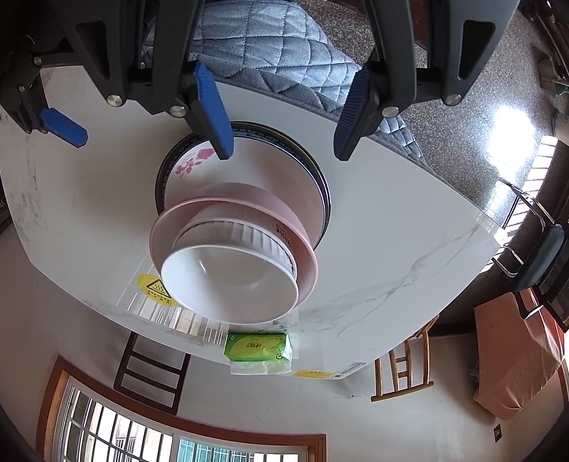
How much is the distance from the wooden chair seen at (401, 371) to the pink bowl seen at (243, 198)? 59 inches.
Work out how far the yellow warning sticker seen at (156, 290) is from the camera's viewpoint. 15 inches.
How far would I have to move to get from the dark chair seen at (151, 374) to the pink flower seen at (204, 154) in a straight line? 49 inches.
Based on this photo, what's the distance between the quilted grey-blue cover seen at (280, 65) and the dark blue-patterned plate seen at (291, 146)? 6 inches.
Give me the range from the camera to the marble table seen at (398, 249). 12 inches.
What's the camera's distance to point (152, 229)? 6 inches.
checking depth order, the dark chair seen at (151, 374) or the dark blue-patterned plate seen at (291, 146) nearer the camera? The dark blue-patterned plate.
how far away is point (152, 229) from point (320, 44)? 14 inches.
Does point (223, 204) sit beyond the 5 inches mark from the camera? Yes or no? Yes.
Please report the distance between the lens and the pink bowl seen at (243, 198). 6 inches.
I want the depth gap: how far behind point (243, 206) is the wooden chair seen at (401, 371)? 36 inches.
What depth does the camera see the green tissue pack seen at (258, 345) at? 17 inches.
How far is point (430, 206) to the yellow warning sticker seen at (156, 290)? 20 inches.
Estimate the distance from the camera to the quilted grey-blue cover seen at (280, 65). 10 inches.
